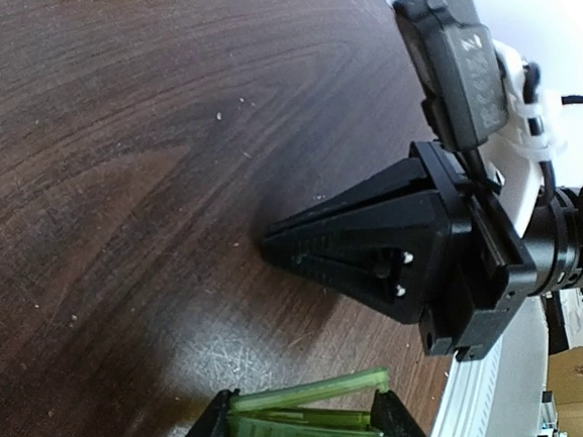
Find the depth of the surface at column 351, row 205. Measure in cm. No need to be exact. 15 centimetres.
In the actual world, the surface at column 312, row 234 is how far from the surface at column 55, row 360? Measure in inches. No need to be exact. 4 inches.
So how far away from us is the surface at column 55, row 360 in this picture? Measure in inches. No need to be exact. 4 inches.
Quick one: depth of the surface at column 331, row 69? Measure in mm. 261 millimetres.
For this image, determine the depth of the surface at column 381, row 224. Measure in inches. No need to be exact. 5 inches.
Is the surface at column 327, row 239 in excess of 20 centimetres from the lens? No.
